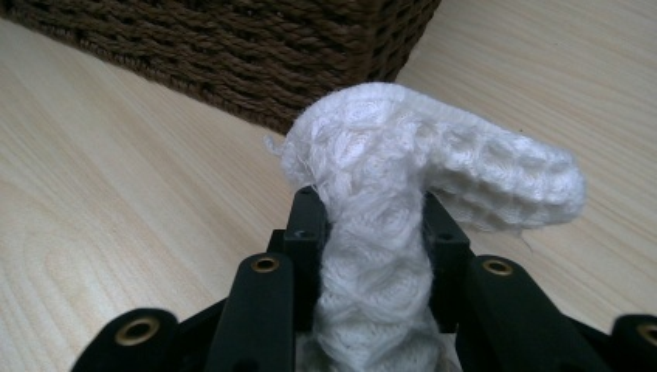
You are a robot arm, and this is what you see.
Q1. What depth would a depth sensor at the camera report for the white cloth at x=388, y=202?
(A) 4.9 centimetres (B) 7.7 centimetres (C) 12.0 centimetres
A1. (B) 7.7 centimetres

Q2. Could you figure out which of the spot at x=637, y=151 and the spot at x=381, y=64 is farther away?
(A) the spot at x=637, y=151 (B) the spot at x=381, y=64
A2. (A) the spot at x=637, y=151

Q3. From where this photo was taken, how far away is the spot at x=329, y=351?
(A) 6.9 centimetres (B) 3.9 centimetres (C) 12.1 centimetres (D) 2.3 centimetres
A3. (A) 6.9 centimetres

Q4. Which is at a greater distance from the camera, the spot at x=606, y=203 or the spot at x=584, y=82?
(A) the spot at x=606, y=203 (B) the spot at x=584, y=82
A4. (B) the spot at x=584, y=82

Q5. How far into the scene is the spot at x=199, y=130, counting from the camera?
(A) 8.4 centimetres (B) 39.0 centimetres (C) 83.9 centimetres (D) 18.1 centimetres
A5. (D) 18.1 centimetres

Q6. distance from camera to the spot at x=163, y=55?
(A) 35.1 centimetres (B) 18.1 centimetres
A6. (B) 18.1 centimetres

